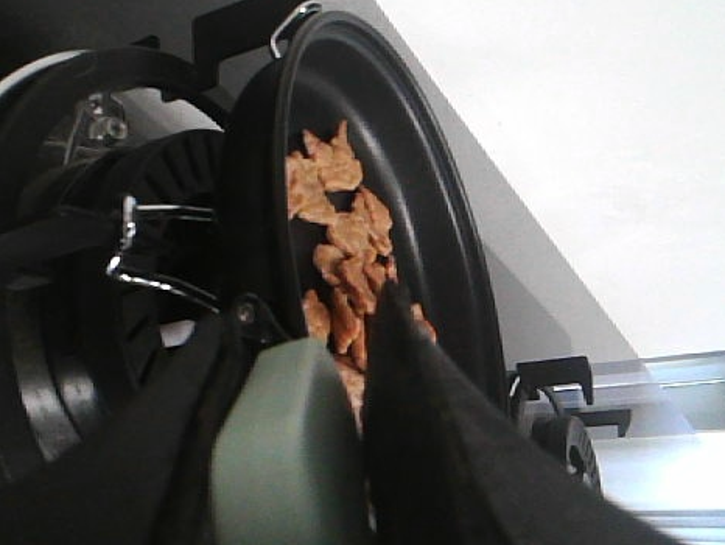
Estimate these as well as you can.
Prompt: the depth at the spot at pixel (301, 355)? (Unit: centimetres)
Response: The spot at pixel (301, 355) sits about 11 cm away.

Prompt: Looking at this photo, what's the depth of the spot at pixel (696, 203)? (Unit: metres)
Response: Estimated at 0.74 m.

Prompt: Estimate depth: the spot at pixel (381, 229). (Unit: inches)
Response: Close to 10 in.

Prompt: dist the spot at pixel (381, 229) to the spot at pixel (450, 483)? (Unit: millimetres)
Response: Approximately 192 mm.

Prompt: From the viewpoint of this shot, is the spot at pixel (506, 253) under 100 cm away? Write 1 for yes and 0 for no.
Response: 1

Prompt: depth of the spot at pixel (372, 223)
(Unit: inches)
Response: Depth: 10 in.

